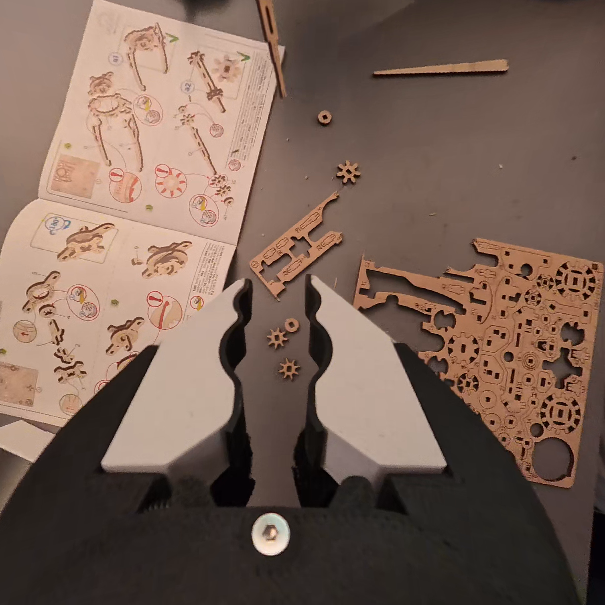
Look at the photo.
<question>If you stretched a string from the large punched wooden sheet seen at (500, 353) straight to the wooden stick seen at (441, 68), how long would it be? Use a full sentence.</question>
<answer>The 3D distance between the large punched wooden sheet seen at (500, 353) and the wooden stick seen at (441, 68) comes to 21.7 cm.</answer>
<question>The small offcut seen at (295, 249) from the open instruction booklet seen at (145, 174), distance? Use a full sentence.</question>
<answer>The Euclidean distance from the small offcut seen at (295, 249) to the open instruction booklet seen at (145, 174) measures 11.8 cm.</answer>
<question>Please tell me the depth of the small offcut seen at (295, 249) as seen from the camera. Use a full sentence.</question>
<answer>Along the camera's viewing axis, the small offcut seen at (295, 249) is 23.5 cm out.</answer>
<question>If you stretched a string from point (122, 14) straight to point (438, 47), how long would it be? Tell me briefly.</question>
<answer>distance from point (122, 14) to point (438, 47) is roughly 23.7 cm</answer>
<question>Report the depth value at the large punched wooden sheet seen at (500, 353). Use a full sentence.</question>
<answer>In this image, the depth of the large punched wooden sheet seen at (500, 353) is roughly 24.4 cm.</answer>
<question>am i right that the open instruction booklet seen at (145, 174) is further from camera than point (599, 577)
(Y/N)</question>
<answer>N.</answer>
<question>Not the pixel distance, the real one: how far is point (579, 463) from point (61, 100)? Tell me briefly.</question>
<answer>The distance from point (579, 463) to point (61, 100) is 45.6 cm.</answer>
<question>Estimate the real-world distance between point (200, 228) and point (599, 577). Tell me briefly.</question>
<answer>Straight-line distance, point (200, 228) to point (599, 577): 53.4 cm.</answer>
